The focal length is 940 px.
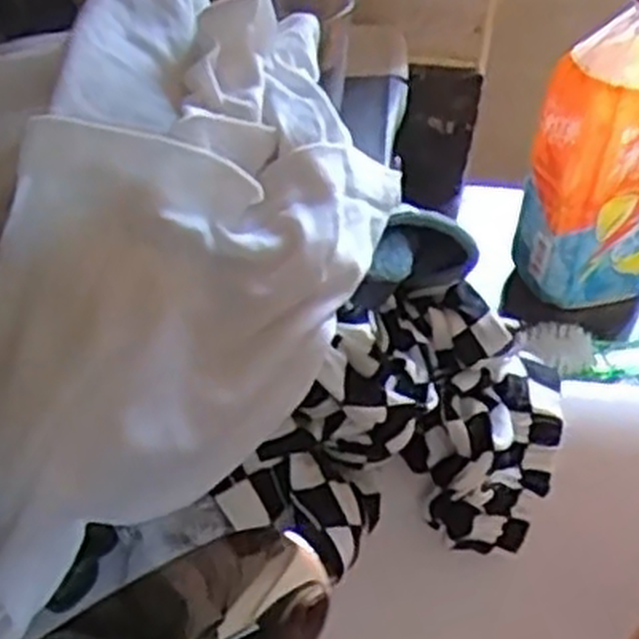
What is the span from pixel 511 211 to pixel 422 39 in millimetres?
173

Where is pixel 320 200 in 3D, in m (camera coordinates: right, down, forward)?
(0.000, -0.041, 0.330)

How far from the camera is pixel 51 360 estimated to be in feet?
0.91

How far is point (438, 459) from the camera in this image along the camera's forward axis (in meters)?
0.43

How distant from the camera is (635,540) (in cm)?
43.1

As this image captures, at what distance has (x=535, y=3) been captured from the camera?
43.33 inches

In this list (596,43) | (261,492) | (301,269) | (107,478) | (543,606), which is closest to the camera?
(107,478)

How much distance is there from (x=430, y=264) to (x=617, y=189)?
23.4 cm

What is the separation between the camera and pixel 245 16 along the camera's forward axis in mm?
354

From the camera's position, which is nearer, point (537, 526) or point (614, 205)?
point (537, 526)

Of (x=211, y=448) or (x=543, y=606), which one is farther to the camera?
(x=543, y=606)

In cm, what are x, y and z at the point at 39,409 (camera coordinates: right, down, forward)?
(-8.3, 2.7, 27.5)

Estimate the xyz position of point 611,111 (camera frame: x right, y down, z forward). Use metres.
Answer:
(0.168, -0.121, 0.567)

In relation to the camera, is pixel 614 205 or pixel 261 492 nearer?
pixel 261 492

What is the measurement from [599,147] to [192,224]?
357mm

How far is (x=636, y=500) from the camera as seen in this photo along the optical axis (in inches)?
17.04

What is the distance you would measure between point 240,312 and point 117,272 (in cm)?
4.3

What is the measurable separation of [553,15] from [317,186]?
2.908 feet

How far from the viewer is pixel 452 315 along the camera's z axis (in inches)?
16.15

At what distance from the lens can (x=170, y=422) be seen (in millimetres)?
292

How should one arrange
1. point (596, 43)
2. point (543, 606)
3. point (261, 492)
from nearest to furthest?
point (261, 492) < point (543, 606) < point (596, 43)

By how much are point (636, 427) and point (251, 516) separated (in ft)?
0.63

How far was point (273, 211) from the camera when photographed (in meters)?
0.32
